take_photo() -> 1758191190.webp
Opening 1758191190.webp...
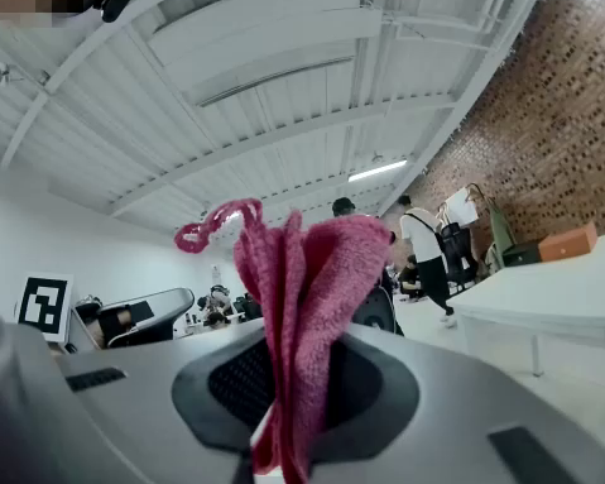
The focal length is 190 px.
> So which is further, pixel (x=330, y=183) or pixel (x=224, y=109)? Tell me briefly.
Pixel (x=330, y=183) is further away.
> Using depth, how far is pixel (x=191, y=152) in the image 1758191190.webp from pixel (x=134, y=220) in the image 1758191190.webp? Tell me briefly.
2.07 m or so.
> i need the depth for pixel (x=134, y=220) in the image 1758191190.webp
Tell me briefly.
Approximately 2.89 m.
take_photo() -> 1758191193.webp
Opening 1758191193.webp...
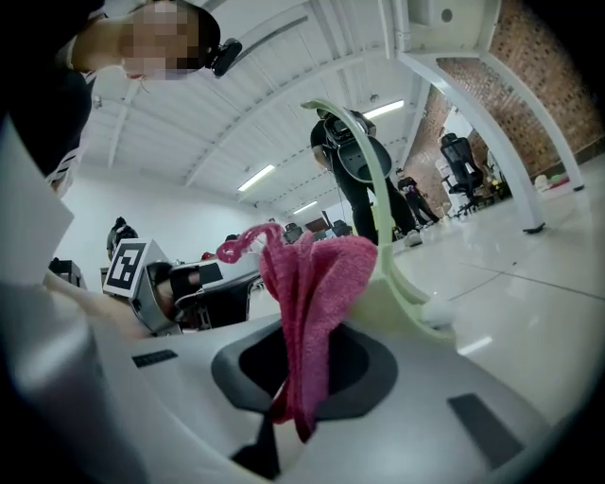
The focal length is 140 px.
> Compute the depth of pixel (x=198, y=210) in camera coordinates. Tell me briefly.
That's 3.08 m.
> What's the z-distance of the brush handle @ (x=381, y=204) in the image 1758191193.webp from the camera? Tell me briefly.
Roughly 0.14 m.
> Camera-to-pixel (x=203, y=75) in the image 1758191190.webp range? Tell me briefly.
I'd say 1.01 m.
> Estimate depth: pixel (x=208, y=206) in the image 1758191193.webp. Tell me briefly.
I'd estimate 3.36 m.
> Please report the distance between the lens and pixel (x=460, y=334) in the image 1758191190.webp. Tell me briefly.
It's 1.60 m away.
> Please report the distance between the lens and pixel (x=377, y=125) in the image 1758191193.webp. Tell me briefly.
2.97 m from the camera.
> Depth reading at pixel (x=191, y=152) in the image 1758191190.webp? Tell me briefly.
2.10 m.
